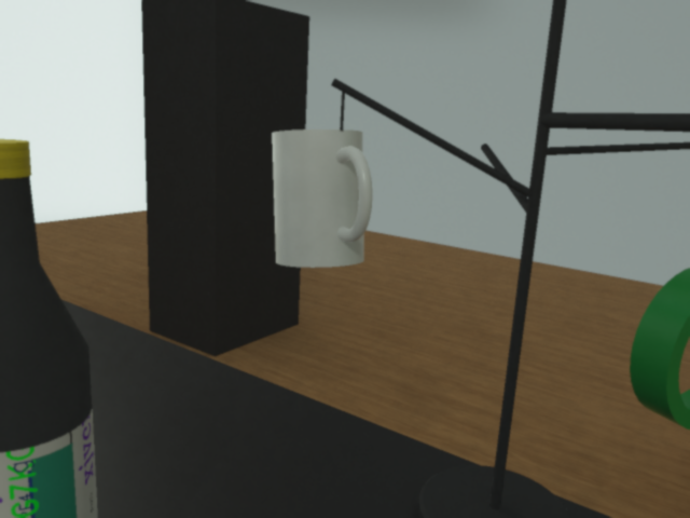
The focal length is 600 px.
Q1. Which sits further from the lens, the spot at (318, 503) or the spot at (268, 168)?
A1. spot at (268, 168)

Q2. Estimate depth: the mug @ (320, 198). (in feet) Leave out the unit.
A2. 1.5

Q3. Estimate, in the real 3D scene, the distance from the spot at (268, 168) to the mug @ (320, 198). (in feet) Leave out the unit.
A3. 7.1

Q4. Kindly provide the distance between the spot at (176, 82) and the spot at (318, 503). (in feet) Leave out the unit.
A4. 7.1

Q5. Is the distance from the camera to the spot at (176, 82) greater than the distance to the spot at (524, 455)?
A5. Yes.

